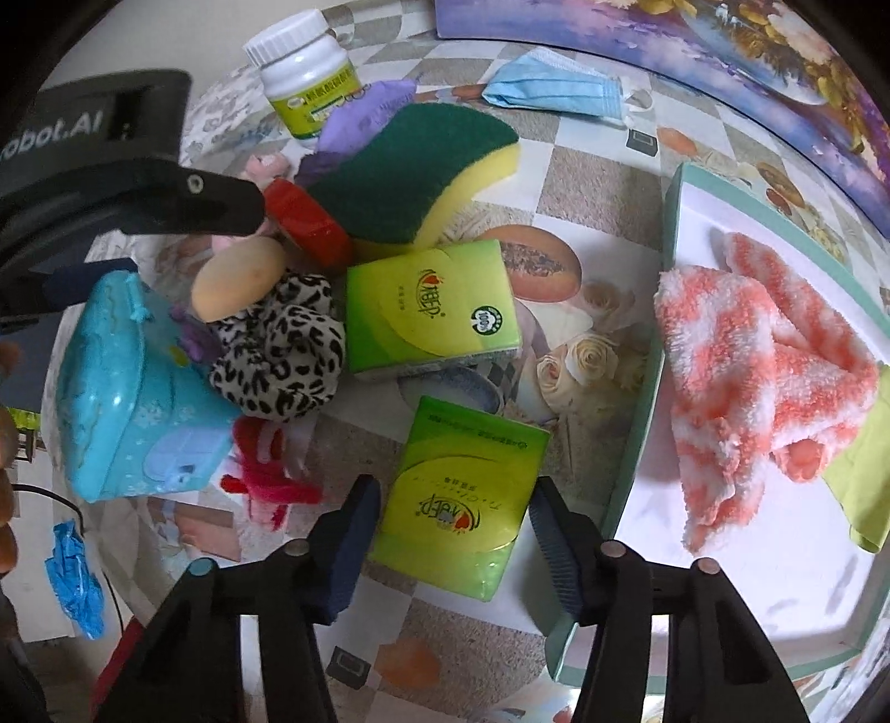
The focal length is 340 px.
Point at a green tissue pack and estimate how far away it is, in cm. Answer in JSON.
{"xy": [468, 473], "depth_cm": 10.8}
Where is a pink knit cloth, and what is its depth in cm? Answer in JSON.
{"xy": [730, 352], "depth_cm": 7.6}
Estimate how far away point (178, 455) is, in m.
0.109
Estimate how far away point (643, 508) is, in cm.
11.5
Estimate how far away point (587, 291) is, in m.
0.137
